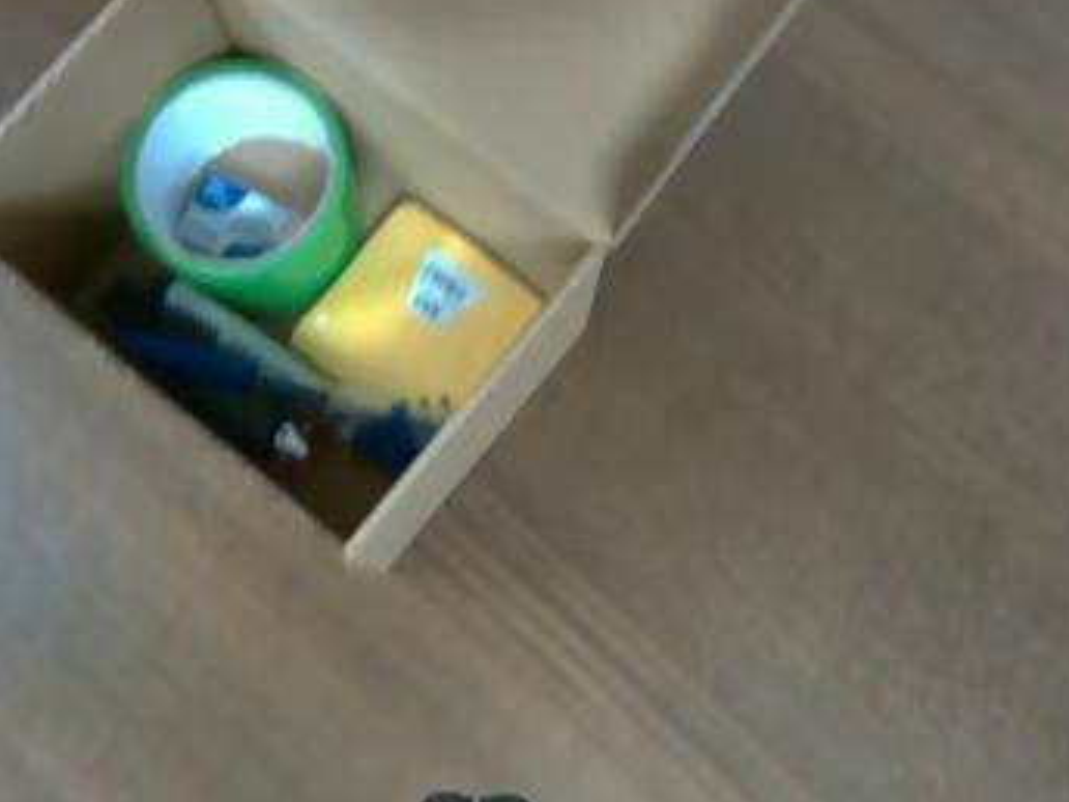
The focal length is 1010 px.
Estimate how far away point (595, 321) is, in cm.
43.5
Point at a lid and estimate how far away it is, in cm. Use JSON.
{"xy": [564, 26], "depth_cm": 33.4}
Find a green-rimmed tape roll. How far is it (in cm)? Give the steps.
Location: (237, 101)
Edges: (160, 97), (336, 272)
Apparent span = sqrt((336 - 160)^2 + (272 - 97)^2) = 248 px
Physical span ≈ 9.6 cm
Depth = focal length * physical span / apparent span = 1010 * 9.6 / 248 = 39.1 cm
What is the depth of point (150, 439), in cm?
43.3
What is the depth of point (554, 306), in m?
0.330
